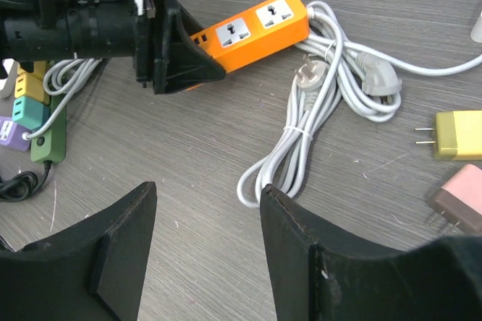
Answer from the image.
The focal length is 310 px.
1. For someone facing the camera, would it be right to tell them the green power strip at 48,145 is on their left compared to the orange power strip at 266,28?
no
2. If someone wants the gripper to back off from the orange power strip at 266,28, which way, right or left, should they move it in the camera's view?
left
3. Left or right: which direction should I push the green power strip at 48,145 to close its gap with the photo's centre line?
right
